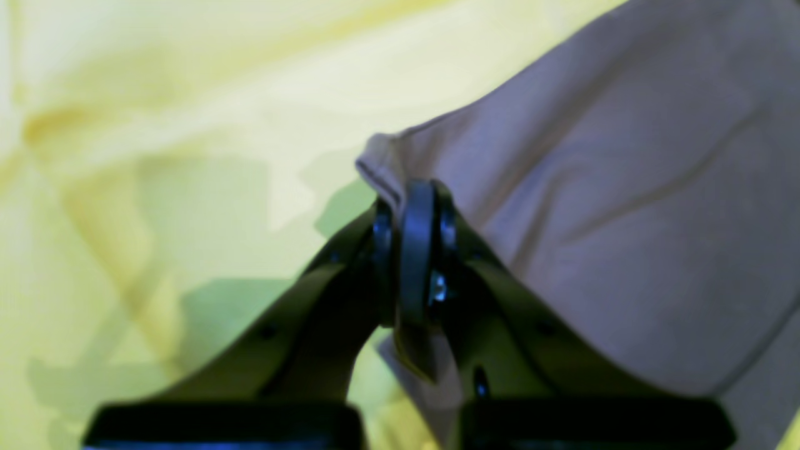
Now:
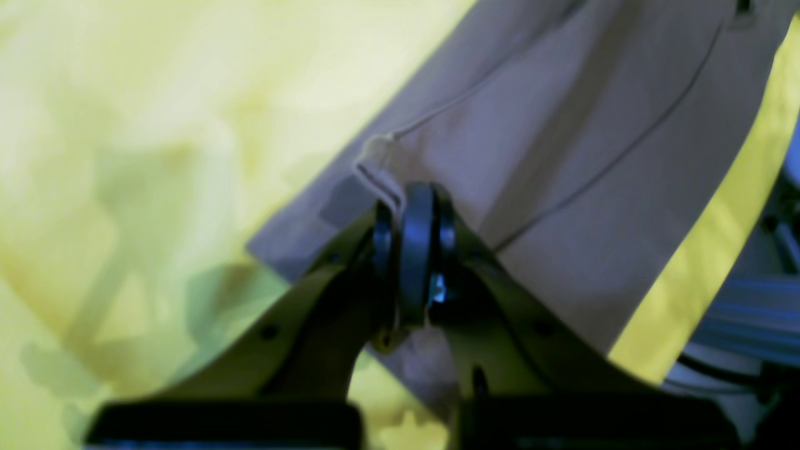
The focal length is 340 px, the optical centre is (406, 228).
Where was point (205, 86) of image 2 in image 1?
hidden
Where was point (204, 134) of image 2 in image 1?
hidden
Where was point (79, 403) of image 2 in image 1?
out of view
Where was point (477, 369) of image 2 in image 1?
on the gripper
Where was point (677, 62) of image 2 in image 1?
out of view
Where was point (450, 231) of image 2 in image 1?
on the gripper
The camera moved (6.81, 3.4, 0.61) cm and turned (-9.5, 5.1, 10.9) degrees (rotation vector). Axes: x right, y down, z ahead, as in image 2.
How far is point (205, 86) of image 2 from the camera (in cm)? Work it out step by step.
Same point in image 1: hidden, so can't triangulate
Estimated depth ≈ 14.0 cm
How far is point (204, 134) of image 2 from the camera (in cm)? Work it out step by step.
Same point in image 1: hidden, so can't triangulate
Estimated depth ≈ 13.9 cm
